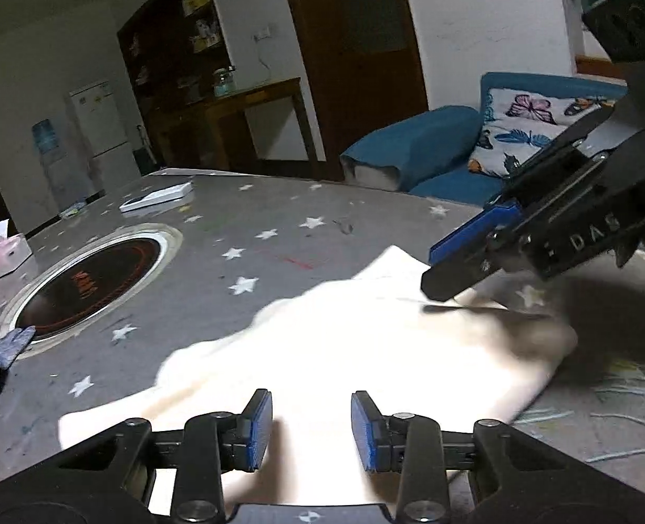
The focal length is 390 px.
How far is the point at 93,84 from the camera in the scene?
353.5 cm

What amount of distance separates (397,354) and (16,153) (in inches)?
195.32

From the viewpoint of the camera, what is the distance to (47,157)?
11.940 feet

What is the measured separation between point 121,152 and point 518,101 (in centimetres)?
410.3

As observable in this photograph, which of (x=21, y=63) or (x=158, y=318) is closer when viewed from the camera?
(x=158, y=318)

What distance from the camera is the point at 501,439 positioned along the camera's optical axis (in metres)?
0.08

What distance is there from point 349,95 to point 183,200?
2.09 meters

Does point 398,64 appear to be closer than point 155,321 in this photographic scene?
No

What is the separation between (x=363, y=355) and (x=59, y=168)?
4.89 metres

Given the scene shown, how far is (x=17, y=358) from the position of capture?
319mm

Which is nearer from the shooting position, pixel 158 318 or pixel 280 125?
pixel 158 318

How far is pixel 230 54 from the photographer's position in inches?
108.87

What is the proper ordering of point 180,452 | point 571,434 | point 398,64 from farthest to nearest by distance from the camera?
point 398,64 > point 571,434 > point 180,452

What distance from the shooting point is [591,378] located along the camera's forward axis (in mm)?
173

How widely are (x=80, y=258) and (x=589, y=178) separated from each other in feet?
2.16

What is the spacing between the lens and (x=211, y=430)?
90mm

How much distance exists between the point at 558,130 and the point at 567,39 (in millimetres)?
499

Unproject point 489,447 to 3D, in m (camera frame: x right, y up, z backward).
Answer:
(0.038, -0.041, -0.075)

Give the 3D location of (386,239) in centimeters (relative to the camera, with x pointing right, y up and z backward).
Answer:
(6.0, 2.2, -36.3)

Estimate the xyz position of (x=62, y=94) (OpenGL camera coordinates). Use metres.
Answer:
(-3.030, 2.094, -3.579)

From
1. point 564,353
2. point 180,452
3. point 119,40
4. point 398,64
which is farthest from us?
point 119,40

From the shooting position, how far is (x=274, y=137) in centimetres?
294.8

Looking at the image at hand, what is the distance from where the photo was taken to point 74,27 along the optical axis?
3403 millimetres
